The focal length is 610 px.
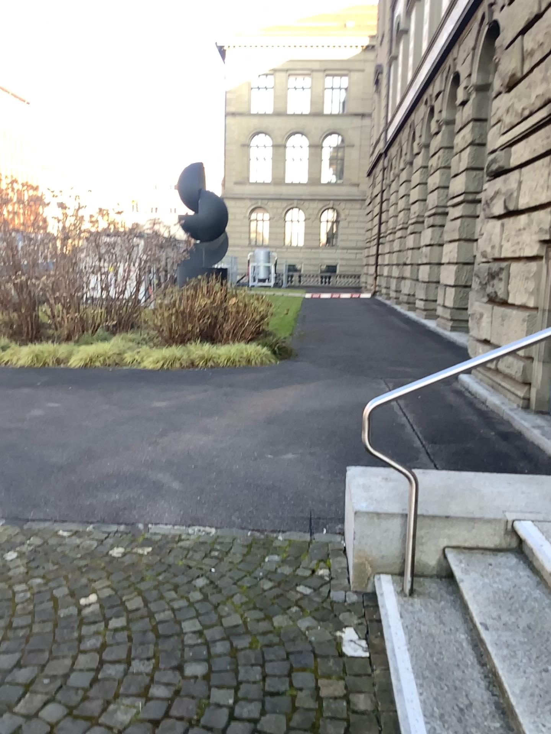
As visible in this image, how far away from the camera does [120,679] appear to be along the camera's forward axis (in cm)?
238

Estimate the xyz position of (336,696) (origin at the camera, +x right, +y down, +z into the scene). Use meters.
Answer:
(0.23, 1.29, 2.31)

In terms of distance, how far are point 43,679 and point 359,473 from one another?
1816 millimetres

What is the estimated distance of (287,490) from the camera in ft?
14.7

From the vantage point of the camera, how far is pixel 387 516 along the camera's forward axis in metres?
3.01

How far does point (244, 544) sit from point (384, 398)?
150 cm

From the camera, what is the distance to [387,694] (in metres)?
2.33

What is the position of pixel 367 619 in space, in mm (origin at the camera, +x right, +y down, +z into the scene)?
(433, 1215, 2830)

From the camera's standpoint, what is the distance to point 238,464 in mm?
4938

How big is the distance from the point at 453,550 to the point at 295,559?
914mm

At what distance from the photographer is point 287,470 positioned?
4.86 m

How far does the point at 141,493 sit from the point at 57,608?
1.49 metres

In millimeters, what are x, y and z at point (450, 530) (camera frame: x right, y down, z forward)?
(849, 827, 2926)

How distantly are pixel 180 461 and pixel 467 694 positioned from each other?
3.18 metres

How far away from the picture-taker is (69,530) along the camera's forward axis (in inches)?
149

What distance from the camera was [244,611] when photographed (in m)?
2.88

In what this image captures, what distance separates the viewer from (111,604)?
2930 millimetres
